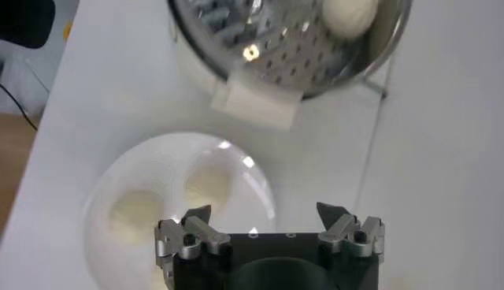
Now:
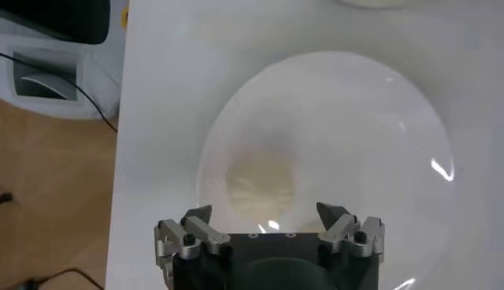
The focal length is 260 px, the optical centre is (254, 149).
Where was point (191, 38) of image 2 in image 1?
[103, 102]
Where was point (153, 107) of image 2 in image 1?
[61, 147]
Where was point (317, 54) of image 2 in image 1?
[190, 134]
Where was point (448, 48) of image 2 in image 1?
[288, 140]
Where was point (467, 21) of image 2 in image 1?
[303, 125]
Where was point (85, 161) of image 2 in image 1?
out of view
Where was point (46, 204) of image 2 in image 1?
out of view
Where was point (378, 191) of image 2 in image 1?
[223, 230]
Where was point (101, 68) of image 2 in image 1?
[32, 72]
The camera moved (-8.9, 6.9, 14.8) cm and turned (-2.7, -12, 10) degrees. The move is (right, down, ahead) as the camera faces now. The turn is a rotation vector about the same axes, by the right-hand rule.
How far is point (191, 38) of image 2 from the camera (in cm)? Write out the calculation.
Same point in image 1: (103, 102)
Lens distortion: small
With the camera's turn undone = (103, 102) rotated by (2.7, 12, -10) degrees = (162, 114)
Parallax in y = 114 − 38 = 76 px
Pixels from centre = 114 − 149 = -35 px
Depth = (focal length × move down − pixels from centre × move ahead) ÷ parallax = (260 × 6.9 − (-35) × 14.8) ÷ 76 = (1794 − (-518)) ÷ 76 = 2312 ÷ 76 = 30.4 cm
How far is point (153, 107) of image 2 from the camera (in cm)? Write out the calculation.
Same point in image 1: (61, 147)
Lens distortion: small
With the camera's turn undone = (61, 147) rotated by (2.7, 12, -10) degrees = (136, 161)
Parallax in y = 161 − 107 = 54 px
Pixels from centre = 161 − 149 = 12 px
Depth = (focal length × move down − pixels from centre × move ahead) ÷ parallax = (260 × 6.9 − 12 × 14.8) ÷ 54 = (1794 − 177.6) ÷ 54 = 1616.4 ÷ 54 = 29.9 cm
